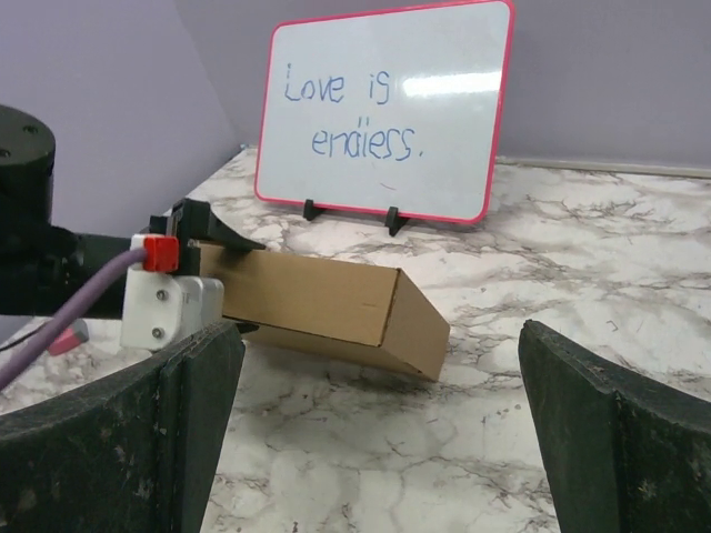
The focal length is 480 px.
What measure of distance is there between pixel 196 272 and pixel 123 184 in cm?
75.0

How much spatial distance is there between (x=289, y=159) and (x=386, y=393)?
45.5cm

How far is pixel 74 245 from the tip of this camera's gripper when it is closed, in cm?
24.4

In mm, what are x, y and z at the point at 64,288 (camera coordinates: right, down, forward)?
(-176, 13, 306)

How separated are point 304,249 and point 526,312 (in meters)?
0.346

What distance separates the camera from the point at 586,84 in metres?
0.665

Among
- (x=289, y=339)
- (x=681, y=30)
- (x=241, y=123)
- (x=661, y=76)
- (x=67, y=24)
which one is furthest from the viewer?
(x=241, y=123)

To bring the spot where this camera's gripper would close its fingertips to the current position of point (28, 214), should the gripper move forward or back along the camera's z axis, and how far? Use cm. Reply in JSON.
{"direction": "forward", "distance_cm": 12.6}

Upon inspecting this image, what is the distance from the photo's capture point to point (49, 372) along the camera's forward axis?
67.7 cm

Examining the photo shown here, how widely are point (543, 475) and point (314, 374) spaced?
263mm

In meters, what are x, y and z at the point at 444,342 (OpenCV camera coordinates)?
(0.093, 0.079, 0.493)

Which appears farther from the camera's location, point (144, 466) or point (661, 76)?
point (661, 76)

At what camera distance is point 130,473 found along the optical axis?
3.58 inches

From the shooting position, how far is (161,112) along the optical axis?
97.0 centimetres

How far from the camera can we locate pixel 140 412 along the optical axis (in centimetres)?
9.5

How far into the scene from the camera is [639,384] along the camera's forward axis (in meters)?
0.088

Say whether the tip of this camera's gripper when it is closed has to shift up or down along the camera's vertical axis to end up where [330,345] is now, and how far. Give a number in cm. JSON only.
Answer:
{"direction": "down", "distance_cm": 5.0}

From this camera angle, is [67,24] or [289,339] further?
[67,24]

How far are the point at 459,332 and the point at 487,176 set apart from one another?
21.9cm

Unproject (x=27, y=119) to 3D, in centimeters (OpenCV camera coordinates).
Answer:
(-17.5, -7.9, 27.1)

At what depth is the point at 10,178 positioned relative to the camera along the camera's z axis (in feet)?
0.832

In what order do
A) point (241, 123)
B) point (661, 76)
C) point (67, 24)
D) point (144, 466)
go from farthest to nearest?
point (241, 123) → point (67, 24) → point (661, 76) → point (144, 466)

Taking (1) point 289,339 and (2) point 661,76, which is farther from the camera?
(2) point 661,76

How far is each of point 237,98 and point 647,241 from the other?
84.1cm

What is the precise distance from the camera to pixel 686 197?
609 millimetres

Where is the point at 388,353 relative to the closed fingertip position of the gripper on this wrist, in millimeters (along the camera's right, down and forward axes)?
(19, 49, 230)

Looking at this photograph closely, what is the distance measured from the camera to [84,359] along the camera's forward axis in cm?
67.8
